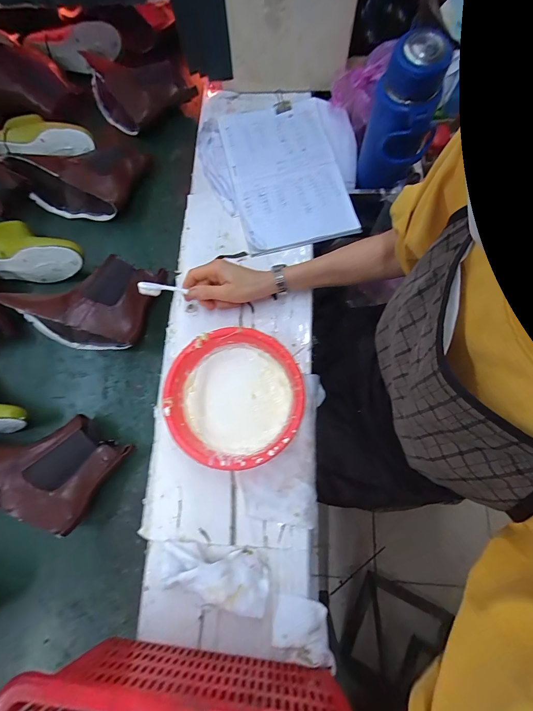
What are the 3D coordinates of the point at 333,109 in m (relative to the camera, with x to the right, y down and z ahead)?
(0.135, -0.491, 0.626)

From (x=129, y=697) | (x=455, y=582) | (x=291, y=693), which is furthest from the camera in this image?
(x=455, y=582)

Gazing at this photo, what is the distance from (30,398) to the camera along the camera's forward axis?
0.550 m

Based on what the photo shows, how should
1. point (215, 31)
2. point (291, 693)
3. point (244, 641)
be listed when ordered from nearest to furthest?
point (291, 693) → point (244, 641) → point (215, 31)

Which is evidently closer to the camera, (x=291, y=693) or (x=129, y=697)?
(x=129, y=697)

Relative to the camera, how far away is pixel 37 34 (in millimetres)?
710

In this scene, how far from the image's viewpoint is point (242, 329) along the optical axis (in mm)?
454

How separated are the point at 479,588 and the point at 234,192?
2.135 feet

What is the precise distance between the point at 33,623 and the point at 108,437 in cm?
28.7

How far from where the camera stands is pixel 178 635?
0.413 metres

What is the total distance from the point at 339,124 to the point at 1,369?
79.4cm

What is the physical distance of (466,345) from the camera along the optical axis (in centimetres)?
23.0

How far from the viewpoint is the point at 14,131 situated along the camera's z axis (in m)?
0.631

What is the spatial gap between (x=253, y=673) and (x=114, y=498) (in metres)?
0.301

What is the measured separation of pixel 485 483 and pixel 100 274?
1.884ft

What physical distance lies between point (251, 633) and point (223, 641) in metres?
0.039

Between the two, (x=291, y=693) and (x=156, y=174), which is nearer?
(x=291, y=693)

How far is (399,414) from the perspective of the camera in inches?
13.53

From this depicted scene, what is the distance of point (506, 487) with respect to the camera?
0.726 ft

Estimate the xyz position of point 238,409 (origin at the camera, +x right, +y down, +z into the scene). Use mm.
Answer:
(-43, 82, 472)

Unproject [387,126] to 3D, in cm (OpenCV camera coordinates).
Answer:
(19.1, -36.3, 49.6)

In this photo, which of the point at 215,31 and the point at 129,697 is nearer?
the point at 129,697

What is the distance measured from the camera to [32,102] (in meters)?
0.668
